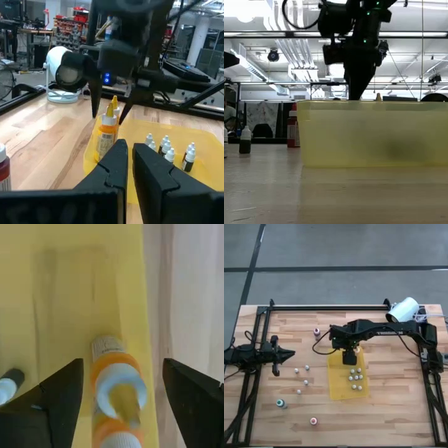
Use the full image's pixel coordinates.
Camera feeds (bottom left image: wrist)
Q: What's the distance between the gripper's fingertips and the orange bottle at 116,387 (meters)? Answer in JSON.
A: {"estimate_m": 0.011}
